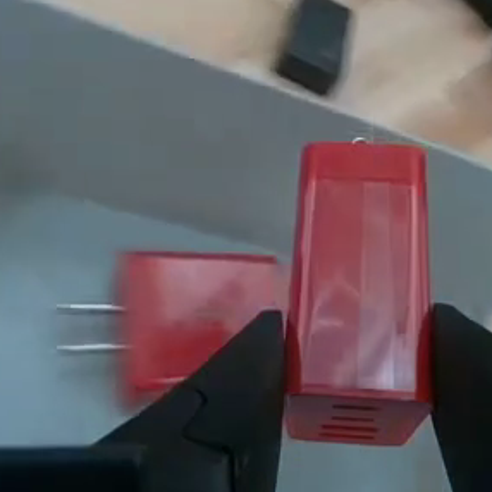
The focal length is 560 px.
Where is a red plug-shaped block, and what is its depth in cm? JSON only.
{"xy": [360, 288], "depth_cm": 10.3}
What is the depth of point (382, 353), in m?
0.10
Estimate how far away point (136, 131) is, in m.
0.18
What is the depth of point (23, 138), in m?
0.18
